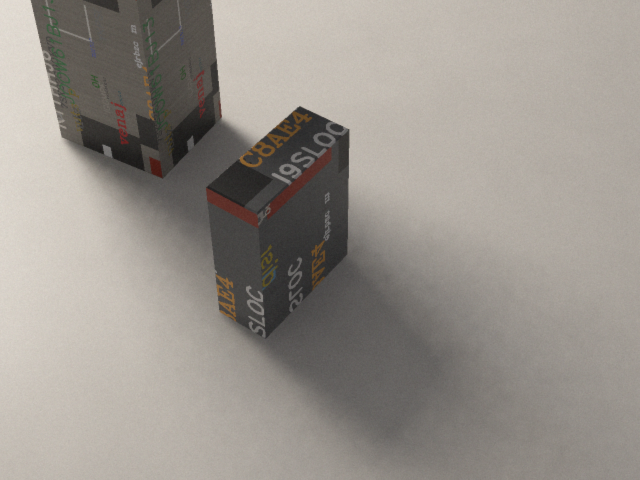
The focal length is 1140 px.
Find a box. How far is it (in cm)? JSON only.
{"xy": [280, 219], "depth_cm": 52.4}
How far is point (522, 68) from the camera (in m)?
0.716
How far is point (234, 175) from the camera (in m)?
0.520
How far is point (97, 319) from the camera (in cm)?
57.8
